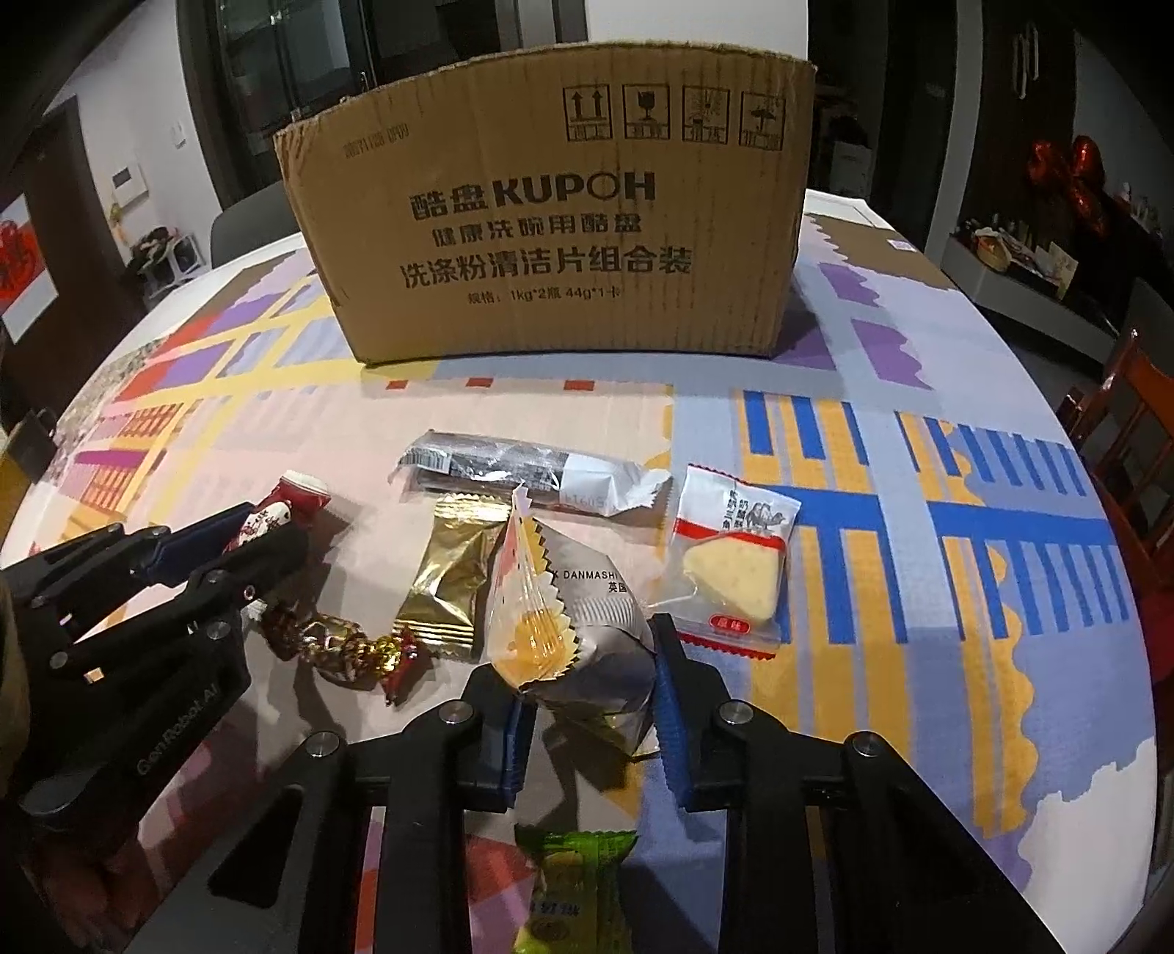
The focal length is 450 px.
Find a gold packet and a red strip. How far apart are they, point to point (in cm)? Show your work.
Gold packet: pixel (438, 610), depth ≈ 13.1 cm
Red strip: pixel (695, 531), depth ≈ 14.5 cm
Difference across the image ≈ 8.4 cm
Depth difference = 14.5 − 13.1 = 1.4 cm
Straight-line distance = √(difference across the image² + depth difference²) = √(8.4² + 1.4²) = 8.5 cm
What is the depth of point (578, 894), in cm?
8.0
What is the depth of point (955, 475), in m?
0.158
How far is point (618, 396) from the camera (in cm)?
19.8
